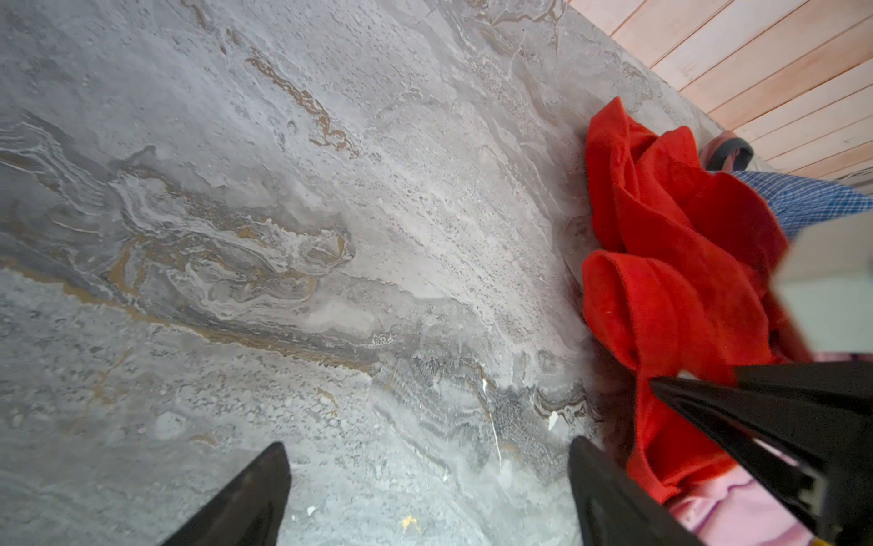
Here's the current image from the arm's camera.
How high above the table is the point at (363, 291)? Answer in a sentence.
Its height is 0.0 centimetres.

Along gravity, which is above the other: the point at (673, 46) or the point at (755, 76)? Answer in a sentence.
It's the point at (755, 76).

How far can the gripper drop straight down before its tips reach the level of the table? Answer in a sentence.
The drop is 7.4 centimetres.

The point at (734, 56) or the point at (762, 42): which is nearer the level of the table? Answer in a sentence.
The point at (734, 56) is lower.

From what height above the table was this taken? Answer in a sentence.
The camera is at 16.7 centimetres.

